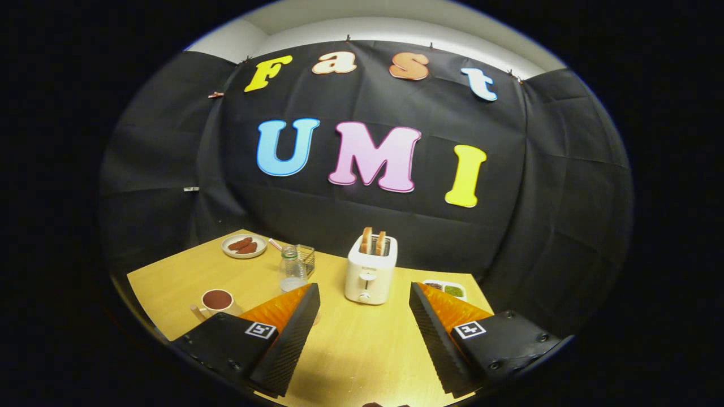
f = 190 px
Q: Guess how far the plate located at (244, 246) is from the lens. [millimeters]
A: Estimated at 640 millimeters.
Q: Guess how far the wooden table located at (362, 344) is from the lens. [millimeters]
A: Estimated at 298 millimeters.
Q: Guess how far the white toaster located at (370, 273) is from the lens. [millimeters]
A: Estimated at 422 millimeters.
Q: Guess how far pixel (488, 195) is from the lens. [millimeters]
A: Estimated at 687 millimeters.
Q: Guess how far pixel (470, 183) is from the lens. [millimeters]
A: Estimated at 692 millimeters.
